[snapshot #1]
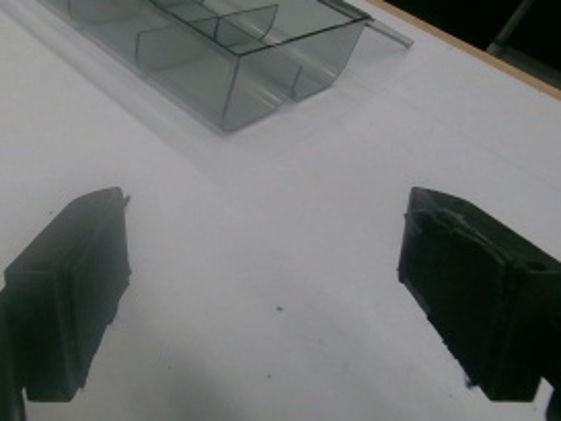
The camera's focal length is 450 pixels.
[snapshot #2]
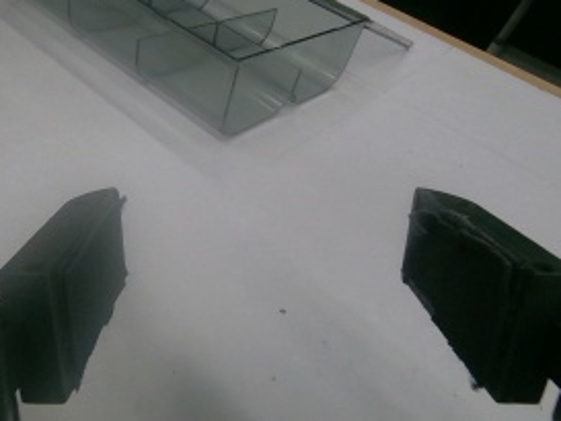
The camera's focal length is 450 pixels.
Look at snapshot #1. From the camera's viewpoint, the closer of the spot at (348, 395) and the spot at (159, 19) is the spot at (348, 395).
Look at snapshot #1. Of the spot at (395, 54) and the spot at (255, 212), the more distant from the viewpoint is the spot at (395, 54).
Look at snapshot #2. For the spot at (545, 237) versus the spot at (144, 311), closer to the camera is the spot at (144, 311).
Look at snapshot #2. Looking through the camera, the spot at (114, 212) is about 8.7cm away.
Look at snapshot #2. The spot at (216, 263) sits 16.4cm from the camera.
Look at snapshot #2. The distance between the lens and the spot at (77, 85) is 21.7cm.
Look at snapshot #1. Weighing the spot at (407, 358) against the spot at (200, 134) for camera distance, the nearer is the spot at (407, 358).
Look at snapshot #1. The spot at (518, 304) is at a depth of 7.2cm.
